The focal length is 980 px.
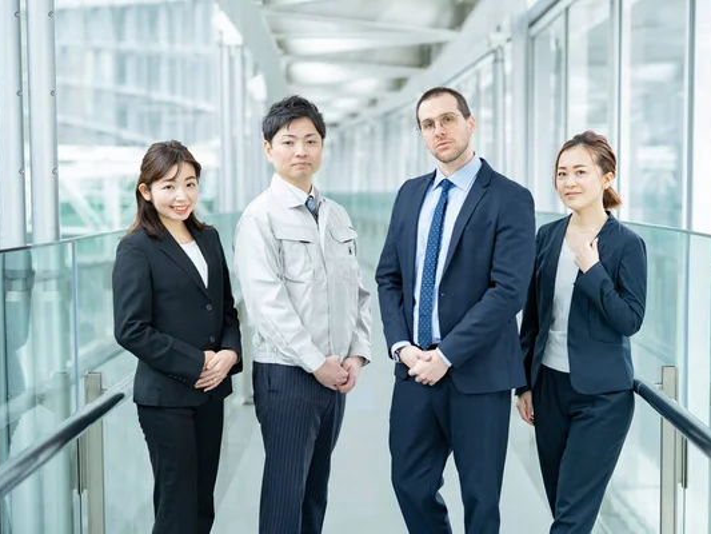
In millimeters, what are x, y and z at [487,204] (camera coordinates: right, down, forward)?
(388, -182, 2861)

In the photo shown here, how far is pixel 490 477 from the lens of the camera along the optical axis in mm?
2892

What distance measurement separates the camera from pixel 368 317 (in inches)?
123

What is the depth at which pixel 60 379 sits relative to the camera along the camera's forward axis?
2.85 m

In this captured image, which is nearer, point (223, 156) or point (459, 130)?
point (459, 130)

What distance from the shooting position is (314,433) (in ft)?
9.50

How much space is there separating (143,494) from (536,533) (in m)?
1.80

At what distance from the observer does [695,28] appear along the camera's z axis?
521cm

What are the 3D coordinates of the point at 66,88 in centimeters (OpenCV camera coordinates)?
(-172, -106, 585)

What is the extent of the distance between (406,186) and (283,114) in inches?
18.3

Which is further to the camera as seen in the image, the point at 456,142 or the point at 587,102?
the point at 587,102

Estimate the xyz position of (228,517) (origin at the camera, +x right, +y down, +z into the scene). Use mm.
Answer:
(-621, 1226, 4801)

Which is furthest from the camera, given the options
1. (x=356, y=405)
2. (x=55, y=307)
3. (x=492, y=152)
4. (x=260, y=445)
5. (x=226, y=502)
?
(x=492, y=152)

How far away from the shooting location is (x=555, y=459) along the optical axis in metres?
2.96

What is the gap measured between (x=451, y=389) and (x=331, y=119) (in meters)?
34.4

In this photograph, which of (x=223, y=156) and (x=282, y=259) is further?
(x=223, y=156)

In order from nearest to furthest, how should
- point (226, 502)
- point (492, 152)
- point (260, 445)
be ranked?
point (226, 502) < point (260, 445) < point (492, 152)

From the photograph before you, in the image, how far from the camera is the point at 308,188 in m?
2.98

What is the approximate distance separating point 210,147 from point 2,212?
700 cm

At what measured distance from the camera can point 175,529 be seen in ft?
9.00

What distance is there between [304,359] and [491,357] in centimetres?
55

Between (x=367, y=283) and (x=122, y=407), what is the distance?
12001 mm

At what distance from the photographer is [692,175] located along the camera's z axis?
5.25m
